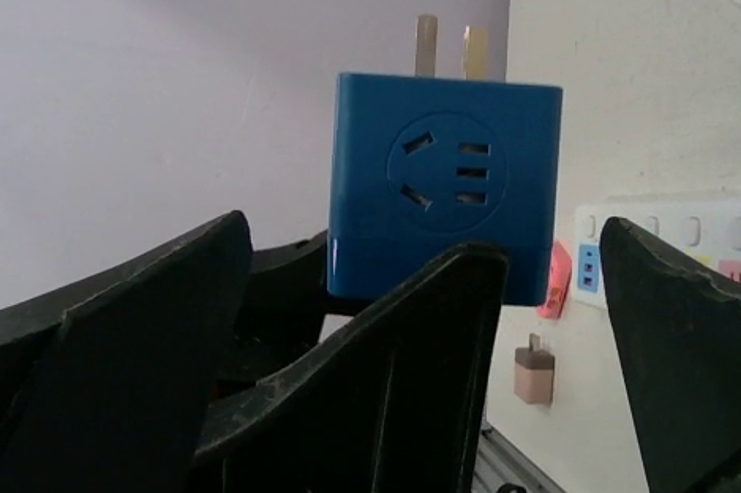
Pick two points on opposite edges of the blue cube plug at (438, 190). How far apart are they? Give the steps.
Actual size ~ 5.7 cm
Opposite edges: (332, 184), (555, 198)
Size in the image = sqrt((555 - 332)**2 + (198 - 184)**2) = 223 px
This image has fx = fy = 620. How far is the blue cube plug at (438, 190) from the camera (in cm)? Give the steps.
Depth = focal length * actual size / size in the image = 620 * 5.7 / 223 = 15.8 cm
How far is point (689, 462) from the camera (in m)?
0.097
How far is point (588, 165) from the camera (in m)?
0.555
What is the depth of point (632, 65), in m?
0.496
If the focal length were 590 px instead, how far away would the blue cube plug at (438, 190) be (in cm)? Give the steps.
Depth = focal length * actual size / size in the image = 590 * 5.7 / 223 = 15.1 cm
